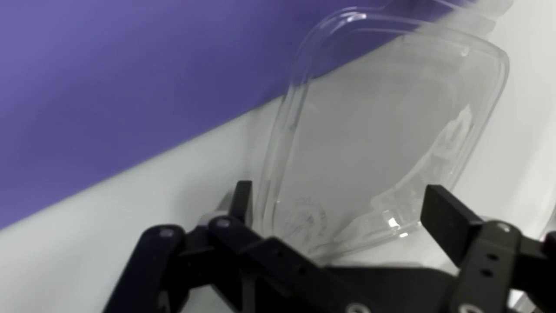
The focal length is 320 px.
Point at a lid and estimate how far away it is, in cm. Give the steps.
Pixel: (381, 118)
Edge pixels: (340, 254), (416, 20)
Apparent size = √((416 - 340)² + (254 - 20)²) = 246 px
Real size ≈ 16.3 cm
Distance from the camera = focal length × real size / apparent size = 320 × 16.3 / 246 = 21.2 cm
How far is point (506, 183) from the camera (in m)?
0.33
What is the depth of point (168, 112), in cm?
14.2
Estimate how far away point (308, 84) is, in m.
0.17
